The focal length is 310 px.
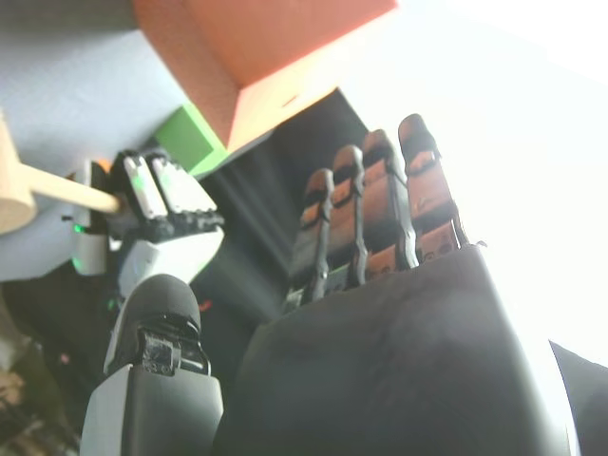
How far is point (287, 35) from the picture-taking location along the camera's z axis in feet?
0.478

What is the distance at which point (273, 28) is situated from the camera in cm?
14.3

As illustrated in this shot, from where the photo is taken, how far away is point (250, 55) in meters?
0.138

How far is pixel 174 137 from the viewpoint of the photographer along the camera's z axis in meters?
0.382

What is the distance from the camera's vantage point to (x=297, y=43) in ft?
0.483

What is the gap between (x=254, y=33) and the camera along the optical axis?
0.140 meters
